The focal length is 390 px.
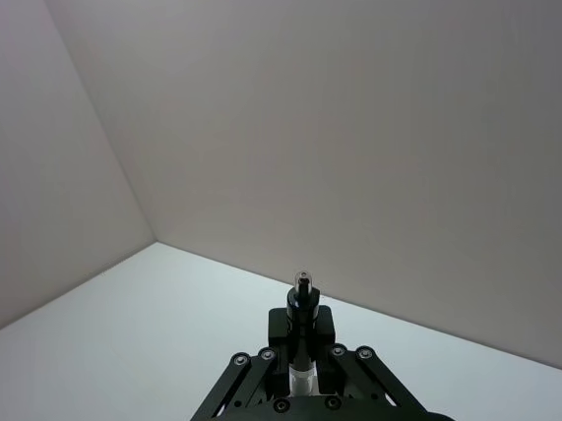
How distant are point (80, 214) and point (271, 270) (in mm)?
421

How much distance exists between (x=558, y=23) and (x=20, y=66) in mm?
787

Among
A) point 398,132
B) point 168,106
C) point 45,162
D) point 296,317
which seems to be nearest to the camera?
point 296,317

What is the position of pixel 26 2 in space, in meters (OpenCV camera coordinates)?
(-0.444, -0.363, 0.674)

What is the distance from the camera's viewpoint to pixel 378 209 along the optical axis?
0.434 m

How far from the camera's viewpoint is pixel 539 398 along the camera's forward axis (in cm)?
34.4

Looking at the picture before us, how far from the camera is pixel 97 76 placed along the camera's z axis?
2.464ft

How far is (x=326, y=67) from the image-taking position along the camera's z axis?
38.9 cm

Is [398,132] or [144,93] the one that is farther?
[144,93]

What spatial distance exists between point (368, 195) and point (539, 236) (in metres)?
0.171

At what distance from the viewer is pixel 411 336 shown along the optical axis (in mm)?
455

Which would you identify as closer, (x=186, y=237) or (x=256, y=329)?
(x=256, y=329)

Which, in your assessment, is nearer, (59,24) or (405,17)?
(405,17)

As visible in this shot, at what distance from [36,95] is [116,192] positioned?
23.3 cm

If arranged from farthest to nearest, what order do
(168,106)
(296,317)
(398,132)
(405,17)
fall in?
(168,106) > (398,132) > (405,17) > (296,317)

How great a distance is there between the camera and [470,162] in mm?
331

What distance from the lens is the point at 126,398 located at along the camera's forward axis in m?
0.503

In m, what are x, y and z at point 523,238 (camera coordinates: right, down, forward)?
(0.211, 0.024, 0.331)

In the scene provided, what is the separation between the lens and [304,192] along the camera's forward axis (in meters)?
0.509

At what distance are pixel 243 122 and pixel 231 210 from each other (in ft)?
0.588

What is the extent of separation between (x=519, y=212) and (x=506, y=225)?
0.018 m

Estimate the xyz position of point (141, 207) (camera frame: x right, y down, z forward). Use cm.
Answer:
(-31.7, -0.8, 88.7)

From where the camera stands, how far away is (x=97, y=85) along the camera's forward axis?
774 millimetres
